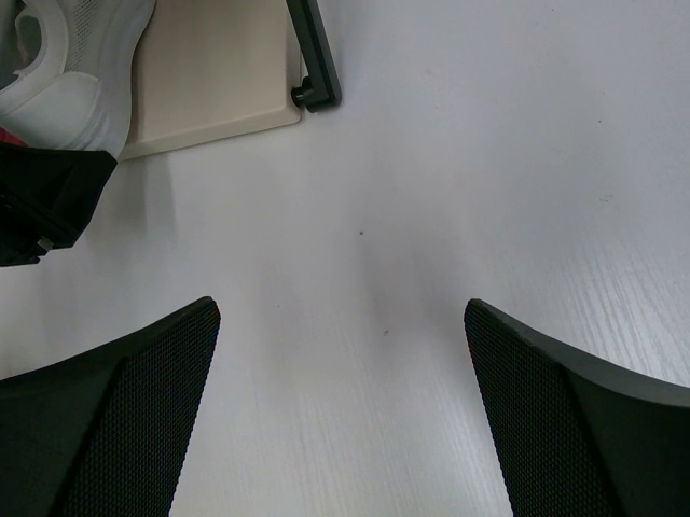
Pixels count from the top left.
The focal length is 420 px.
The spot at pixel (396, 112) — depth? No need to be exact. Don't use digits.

three hundred one millimetres

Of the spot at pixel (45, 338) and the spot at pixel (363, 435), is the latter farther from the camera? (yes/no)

no

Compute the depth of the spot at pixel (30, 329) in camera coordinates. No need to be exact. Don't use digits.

four hundred nine millimetres

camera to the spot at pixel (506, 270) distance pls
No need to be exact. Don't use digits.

two hundred sixty-two millimetres

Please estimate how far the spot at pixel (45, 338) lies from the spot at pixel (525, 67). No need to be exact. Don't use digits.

four hundred seventy millimetres

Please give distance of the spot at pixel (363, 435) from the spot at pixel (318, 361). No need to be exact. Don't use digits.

fifty-eight millimetres

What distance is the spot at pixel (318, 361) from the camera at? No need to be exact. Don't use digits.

two hundred ninety-nine millimetres

